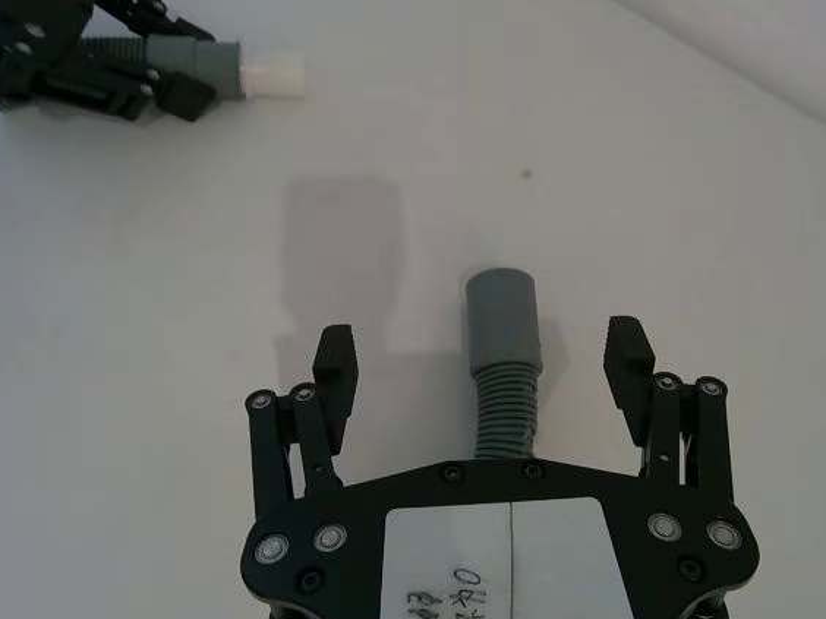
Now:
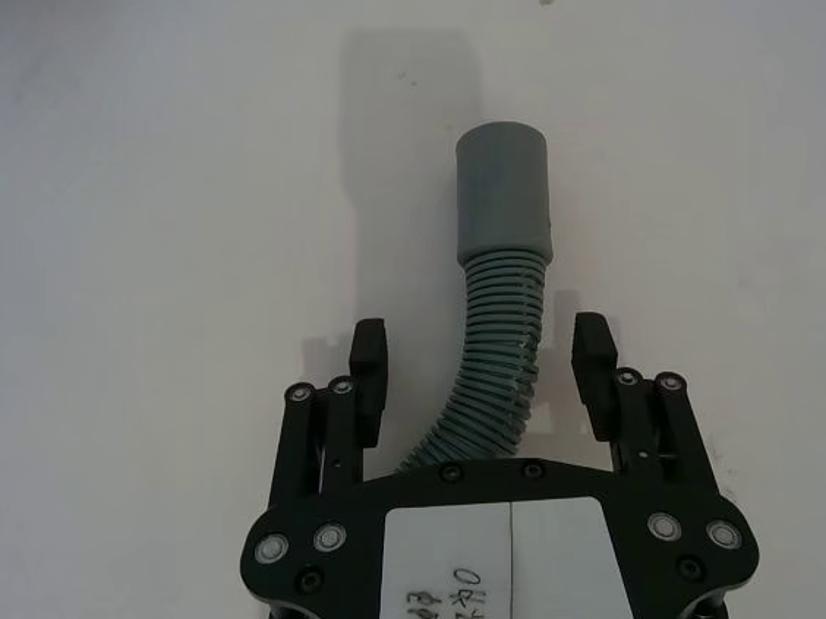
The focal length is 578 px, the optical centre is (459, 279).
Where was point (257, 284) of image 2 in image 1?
hidden
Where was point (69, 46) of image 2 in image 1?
[161, 212]
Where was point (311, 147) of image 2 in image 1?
[349, 299]
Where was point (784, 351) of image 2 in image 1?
hidden
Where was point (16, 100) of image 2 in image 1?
[114, 252]
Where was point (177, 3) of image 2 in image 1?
[249, 185]
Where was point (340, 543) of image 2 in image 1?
on the gripper
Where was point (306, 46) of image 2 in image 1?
[348, 222]
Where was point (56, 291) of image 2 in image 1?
[130, 409]
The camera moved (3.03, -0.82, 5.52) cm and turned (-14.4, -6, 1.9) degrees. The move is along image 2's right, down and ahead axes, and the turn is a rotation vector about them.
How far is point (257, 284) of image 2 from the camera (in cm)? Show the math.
In image 1: hidden, so can't triangulate
Depth ≈ 19.9 cm
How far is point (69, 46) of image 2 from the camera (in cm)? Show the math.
In image 1: (161, 212)
Lens distortion: small
Without the rotation = (161, 212) rotated by (14.4, 6, -1.9) degrees = (215, 74)
Shift in x = 215 - 69 = 146 px
Pixels from centre = 215 - 459 = -244 px
Depth = (focal length * move right - pixels from centre * move ahead) / shift = (578 * 3.03 - (-244) * 5.52) / 146 = (1751.34 - (-1346.88)) / 146 = 3098.22 / 146 = 21.2 cm
